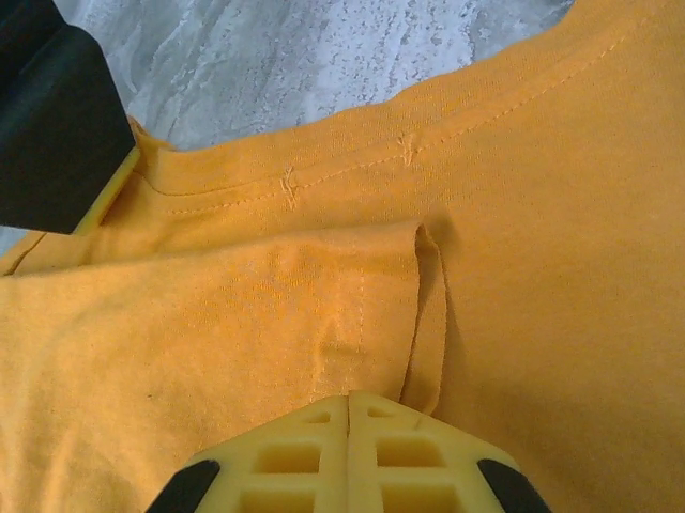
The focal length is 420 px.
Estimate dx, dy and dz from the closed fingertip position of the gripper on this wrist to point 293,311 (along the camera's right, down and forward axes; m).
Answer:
(-0.015, -0.021, 0.021)

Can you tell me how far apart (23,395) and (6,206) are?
0.224 feet

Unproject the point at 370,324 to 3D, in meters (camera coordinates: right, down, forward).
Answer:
(0.007, 0.017, 0.105)

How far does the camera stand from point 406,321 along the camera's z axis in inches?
4.05

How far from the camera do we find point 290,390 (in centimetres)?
11.0

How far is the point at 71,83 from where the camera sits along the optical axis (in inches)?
4.22

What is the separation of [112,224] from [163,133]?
0.138 ft

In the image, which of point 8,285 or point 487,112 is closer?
point 487,112

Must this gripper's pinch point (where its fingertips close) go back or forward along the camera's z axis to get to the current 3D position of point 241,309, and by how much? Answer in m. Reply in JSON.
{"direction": "forward", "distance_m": 0.025}

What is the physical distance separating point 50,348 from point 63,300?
1.6 centimetres

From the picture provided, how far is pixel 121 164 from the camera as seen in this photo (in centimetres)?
13.3

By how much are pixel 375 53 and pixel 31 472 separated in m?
0.173

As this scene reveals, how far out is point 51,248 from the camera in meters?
0.155

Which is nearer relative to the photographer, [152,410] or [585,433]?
[585,433]

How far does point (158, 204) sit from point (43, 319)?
5.5 cm

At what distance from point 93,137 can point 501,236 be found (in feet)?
0.382

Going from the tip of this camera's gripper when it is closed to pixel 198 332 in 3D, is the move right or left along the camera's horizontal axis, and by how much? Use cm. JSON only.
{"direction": "left", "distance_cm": 4.3}

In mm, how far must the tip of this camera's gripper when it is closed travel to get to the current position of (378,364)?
15

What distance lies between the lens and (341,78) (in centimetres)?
14.1

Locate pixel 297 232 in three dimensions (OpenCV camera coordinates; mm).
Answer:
(-13, -7, 116)

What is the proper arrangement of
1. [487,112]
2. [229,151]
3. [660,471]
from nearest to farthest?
[660,471]
[487,112]
[229,151]

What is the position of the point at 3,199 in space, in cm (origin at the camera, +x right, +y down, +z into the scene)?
(-8.4, -1.4, 10.2)

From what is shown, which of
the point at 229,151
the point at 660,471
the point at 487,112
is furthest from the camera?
the point at 229,151

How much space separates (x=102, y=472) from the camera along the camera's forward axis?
0.123 metres

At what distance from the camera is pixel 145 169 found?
14.7cm

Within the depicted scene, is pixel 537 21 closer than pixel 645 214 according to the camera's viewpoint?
No

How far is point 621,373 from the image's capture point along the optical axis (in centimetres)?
8.9
